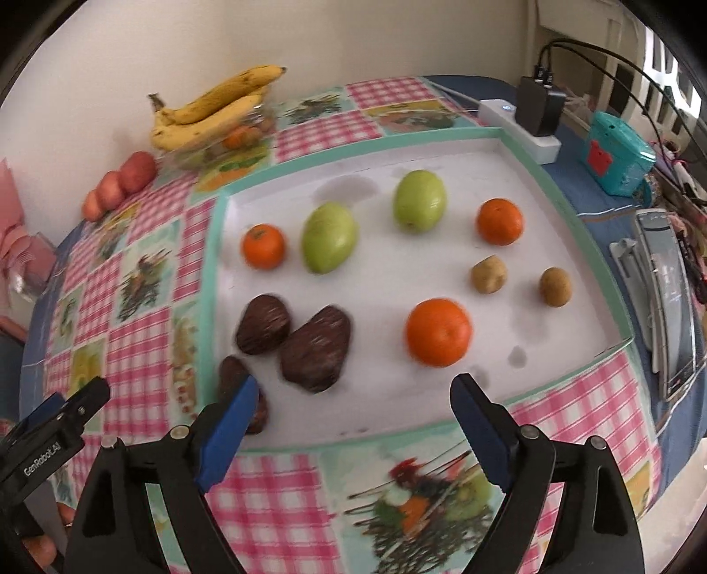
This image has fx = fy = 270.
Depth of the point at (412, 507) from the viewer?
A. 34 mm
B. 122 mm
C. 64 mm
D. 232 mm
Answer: B. 122 mm
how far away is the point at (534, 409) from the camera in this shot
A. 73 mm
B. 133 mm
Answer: B. 133 mm
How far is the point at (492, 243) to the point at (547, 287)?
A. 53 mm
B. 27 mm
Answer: A. 53 mm
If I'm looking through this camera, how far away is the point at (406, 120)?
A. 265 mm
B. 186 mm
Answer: A. 265 mm
